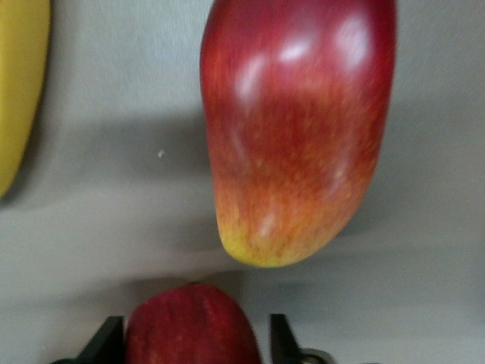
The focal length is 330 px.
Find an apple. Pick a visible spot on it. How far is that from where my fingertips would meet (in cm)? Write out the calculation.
Where the fingertips would meet: at (198, 328), depth ≈ 16.4 cm
Apple: at (192, 350), depth ≈ 13.0 cm
Ahead = object depth - fingertip depth = 13.0 - 16.4 = -3.4 cm
Right of the fingertips ≈ 0.0 cm
Down from the fingertips ≈ -0.4 cm
Distance = sqrt(ahead^2 + right^2 + down^2) = sqrt((-3.4)^2 + 0.0^2 + (-0.4)^2) = 3.4 cm
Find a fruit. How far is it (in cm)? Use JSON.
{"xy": [297, 71], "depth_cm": 8.6}
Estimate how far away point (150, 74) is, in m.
0.139
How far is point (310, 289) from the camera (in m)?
0.177
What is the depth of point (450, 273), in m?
0.171
